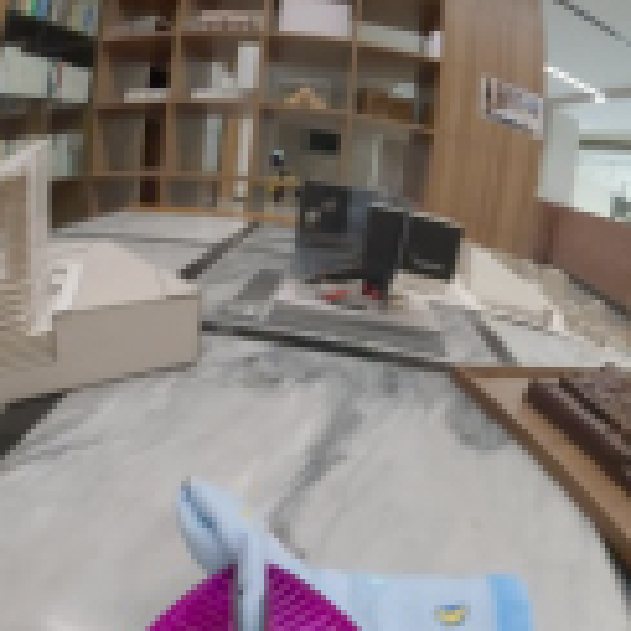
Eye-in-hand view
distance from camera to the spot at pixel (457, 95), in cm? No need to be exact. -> That's 250 cm.
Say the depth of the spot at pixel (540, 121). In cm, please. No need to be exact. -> It's roughly 250 cm from the lens.
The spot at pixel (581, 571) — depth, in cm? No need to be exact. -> It's 28 cm away.
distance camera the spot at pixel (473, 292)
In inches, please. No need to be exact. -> About 45 in from the camera.
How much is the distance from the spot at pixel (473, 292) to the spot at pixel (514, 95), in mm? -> It comes to 2132 mm.
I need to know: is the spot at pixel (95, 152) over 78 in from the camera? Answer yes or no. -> yes
